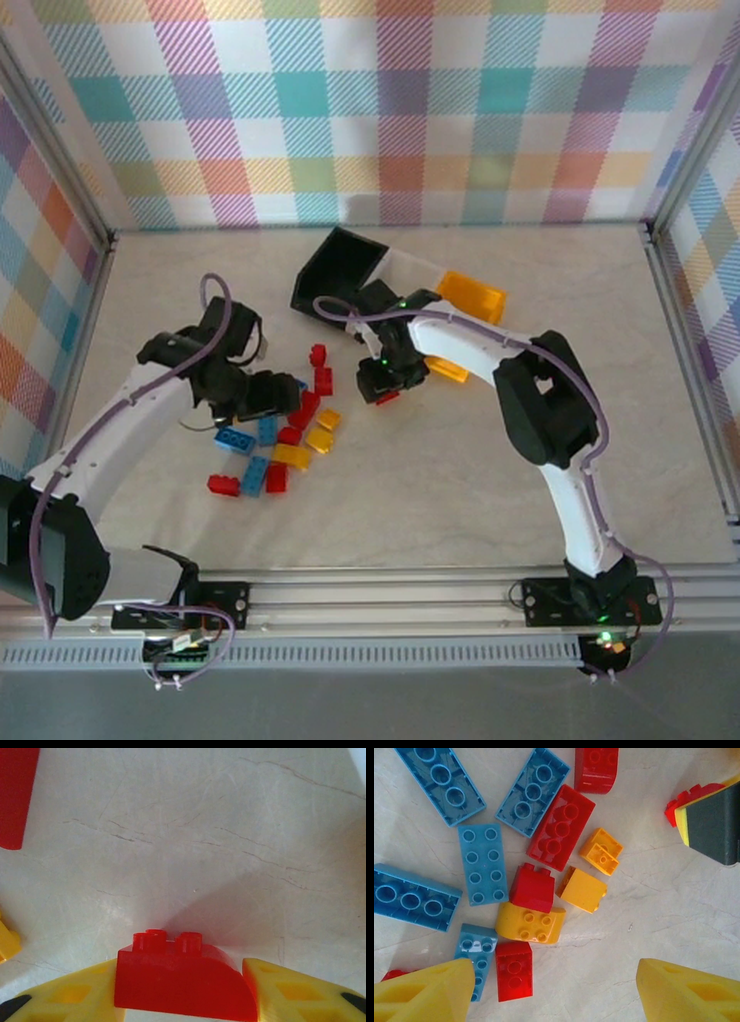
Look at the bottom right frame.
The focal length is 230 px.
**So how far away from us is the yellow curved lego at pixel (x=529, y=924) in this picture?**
7.8 inches

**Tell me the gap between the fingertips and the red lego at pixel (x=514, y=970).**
4.8 inches

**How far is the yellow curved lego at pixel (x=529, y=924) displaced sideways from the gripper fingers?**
left by 0.9 inches

